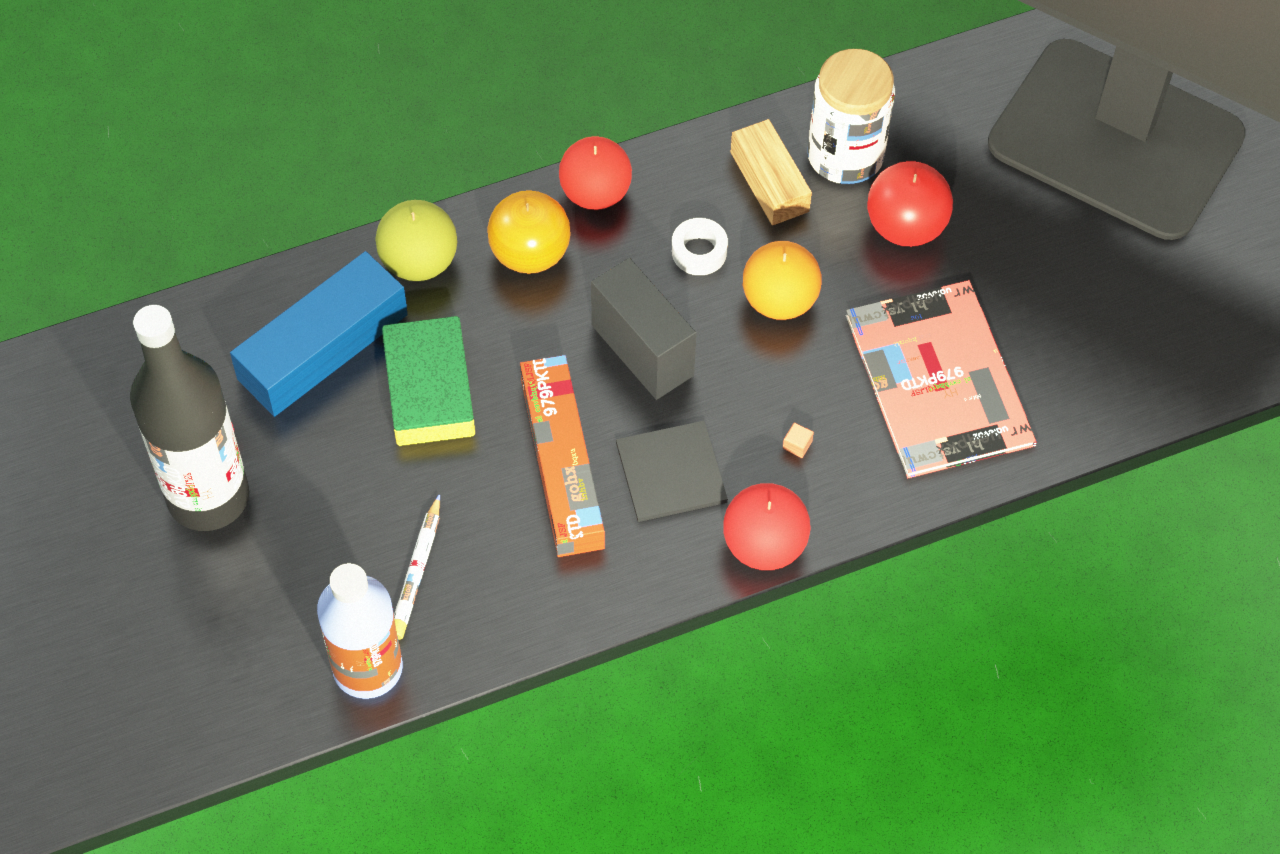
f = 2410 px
width check, the roll of tape vs 0.1 ft: is it wider Yep.
Tell me how long the box at (643,328) is, end to end. Answer in feet. Number only. 0.4
Planning a pinch grasp: is the sponge at (428,380) narrower than the 0.099 ft finger gap? Nope.
Report the depth value at the sponge at (428,380). Answer in feet. Number only. 7.3
How far away does the box at (643,328) sit from the point where this was shot? Answer in feet. Number only. 7.2
